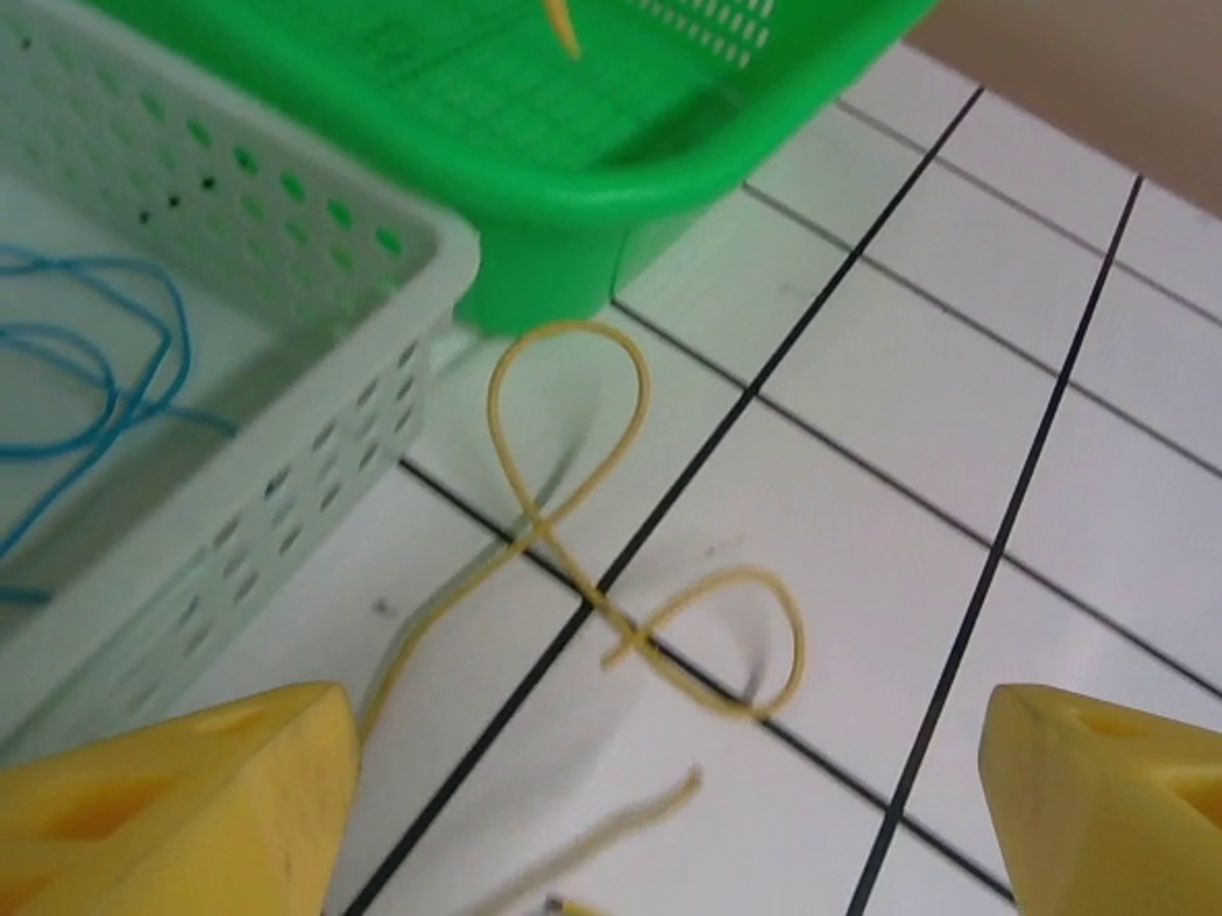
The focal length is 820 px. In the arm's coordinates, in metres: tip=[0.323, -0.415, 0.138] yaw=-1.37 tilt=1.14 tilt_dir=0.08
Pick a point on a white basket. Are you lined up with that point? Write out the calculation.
White basket: at (154, 149)
Going straight down, the gripper lands at: (537, 891)
Error right in the picture ≈ -0.128 m
Error up in the picture ≈ 0.164 m
Picture right, in the arm's axes = (cos(yaw), sin(yaw)) = (cos(-1.37), sin(-1.37)) = (0.199, -0.980)
Picture up, in the arm's axes = (-sin(yaw), cos(yaw)) = (0.980, 0.199)
Move = error right × picture right + error up × picture up = -0.128 × (0.199, -0.980) + 0.164 × (0.980, 0.199) = (0.135, 0.158) m
New position = tip + move = (0.323, -0.415) + (0.135, 0.158) = (0.458, -0.257) m
Length of the move = √(0.135² + 0.158²) = 0.208 m
Lined up (within 0.02 m)? 0.208 ≥ 0.02, so no
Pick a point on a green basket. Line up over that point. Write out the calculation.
Green basket: at (402, 38)
Going straight down, the gripper lands at: (537, 891)
Error right in the picture ≈ -0.092 m
Error up in the picture ≈ 0.324 m
Picture right, in the arm's axes = (cos(yaw), sin(yaw)) = (cos(-1.37), sin(-1.37)) = (0.199, -0.980)
Picture up, in the arm's axes = (-sin(yaw), cos(yaw)) = (0.980, 0.199)
Move = error right × picture right + error up × picture up = -0.092 × (0.199, -0.980) + 0.324 × (0.980, 0.199) = (0.299, 0.155) m
New position = tip + move = (0.323, -0.415) + (0.299, 0.155) = (0.622, -0.260) m
Length of the move = √(0.299² + 0.155²) = 0.337 m
Lined up to begin with (within 0.02 m)? 0.337 ≥ 0.02, so no
